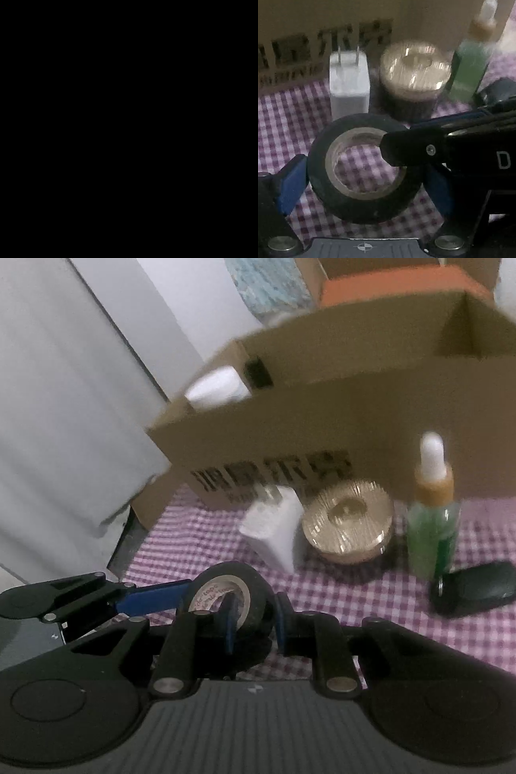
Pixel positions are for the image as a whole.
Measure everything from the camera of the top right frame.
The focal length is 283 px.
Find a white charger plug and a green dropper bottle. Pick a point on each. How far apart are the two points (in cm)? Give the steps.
White charger plug: at (348, 84), depth ≈ 19.4 cm
Green dropper bottle: at (472, 61), depth ≈ 21.7 cm
Difference across the image ≈ 10.0 cm
Depth difference = 21.7 - 19.4 = 2.3 cm
Total distance = sqrt(difference across the image^2 + depth difference^2) = sqrt(10.0^2 + 2.3^2) = 10.3 cm
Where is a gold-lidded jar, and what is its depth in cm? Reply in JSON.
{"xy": [414, 77], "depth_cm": 20.8}
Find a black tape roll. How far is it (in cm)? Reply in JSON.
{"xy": [366, 208], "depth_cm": 13.3}
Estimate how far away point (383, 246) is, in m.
0.063
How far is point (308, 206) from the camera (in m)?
0.179
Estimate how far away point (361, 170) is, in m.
0.194
